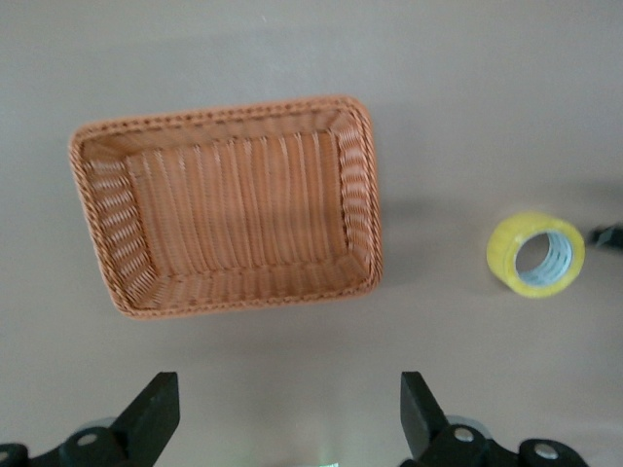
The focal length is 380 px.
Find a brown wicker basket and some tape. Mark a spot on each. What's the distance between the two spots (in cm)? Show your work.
Brown wicker basket: pixel (228, 208), depth ~ 49.7 cm
Tape: pixel (552, 276), depth ~ 51.5 cm
Offset across the image ~ 45.1 cm
Depth offset = 51.5 - 49.7 = 1.8 cm
Straight-line distance = sqrt(offset across the image**2 + depth offset**2) = sqrt(45.1**2 + 1.8**2) = 45.1 cm
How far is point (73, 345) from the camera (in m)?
0.543
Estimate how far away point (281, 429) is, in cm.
59.1
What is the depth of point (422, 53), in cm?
45.8
